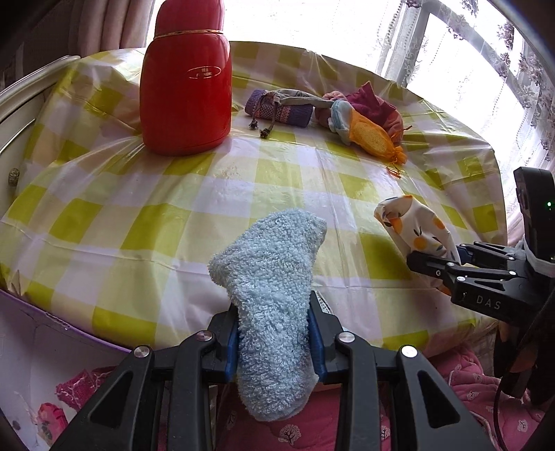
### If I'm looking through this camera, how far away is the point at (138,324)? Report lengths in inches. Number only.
4.6

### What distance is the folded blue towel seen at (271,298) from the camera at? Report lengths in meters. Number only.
0.095

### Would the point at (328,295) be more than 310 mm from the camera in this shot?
No

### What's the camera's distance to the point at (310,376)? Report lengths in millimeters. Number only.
82

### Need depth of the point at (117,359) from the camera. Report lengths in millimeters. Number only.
99

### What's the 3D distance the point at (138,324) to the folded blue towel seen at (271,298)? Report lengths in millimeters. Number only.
100

